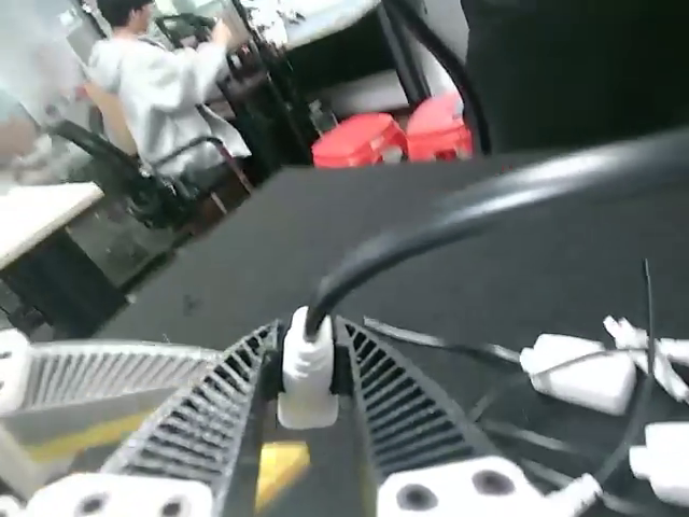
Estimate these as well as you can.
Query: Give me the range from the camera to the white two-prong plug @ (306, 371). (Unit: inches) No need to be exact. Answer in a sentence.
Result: The camera sees the white two-prong plug @ (306, 371) at a depth of 5 in.
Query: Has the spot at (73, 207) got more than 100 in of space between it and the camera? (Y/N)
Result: N.
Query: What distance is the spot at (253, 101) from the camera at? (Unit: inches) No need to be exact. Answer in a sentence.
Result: The spot at (253, 101) sits 87 in from the camera.
